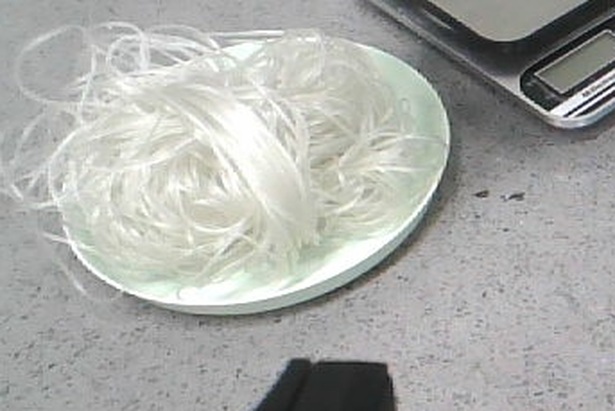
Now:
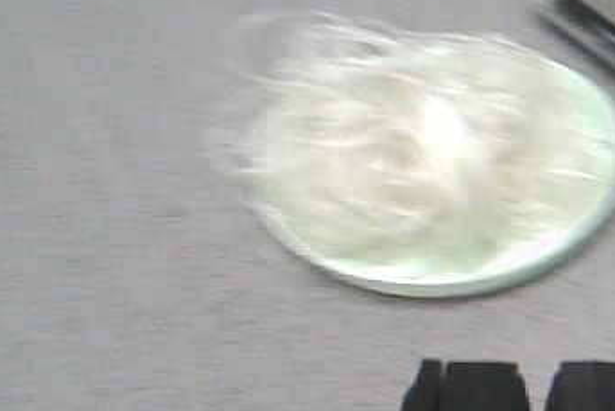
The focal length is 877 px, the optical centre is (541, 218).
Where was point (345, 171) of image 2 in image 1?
[144, 192]
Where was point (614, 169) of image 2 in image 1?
[437, 158]
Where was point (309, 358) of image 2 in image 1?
[129, 390]
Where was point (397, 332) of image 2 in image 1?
[221, 352]
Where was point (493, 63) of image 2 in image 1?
[299, 60]
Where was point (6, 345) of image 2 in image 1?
out of view
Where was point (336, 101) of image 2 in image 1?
[133, 119]
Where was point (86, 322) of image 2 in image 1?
out of view
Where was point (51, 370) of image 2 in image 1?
out of view
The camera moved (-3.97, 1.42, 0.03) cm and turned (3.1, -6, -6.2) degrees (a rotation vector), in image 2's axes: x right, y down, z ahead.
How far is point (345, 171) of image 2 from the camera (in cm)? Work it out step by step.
In image 1: (144, 192)
Lens distortion: small
With the camera's turn undone = (144, 192) rotated by (-3.1, 6, 6.2) degrees = (253, 203)
Disparity in x = 253 - 345 = -92 px
Pixels from centre = 253 - 541 = -288 px
Depth = (focal length · move right - pixels from centre · move ahead) / disparity = (877 · (-3.97) - (-288) · 0.03) / (-92) = (-3481.69 - (-8.64)) / (-92) = -3473.05 / (-92) = 37.8 cm
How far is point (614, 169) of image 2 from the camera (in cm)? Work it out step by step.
In image 1: (437, 158)
Lens distortion: small
With the camera's turn undone = (437, 158) rotated by (-3.1, 6, 6.2) degrees = (534, 200)
Disparity in x = 534 - 614 = -80 px
Pixels from centre = 534 - 541 = -7 px
Depth = (focal length · move right - pixels from centre · move ahead) / disparity = (877 · (-3.97) - (-7) · 0.03) / (-80) = (-3481.69 - (-0.21)) / (-80) = -3481.48 / (-80) = 43.5 cm
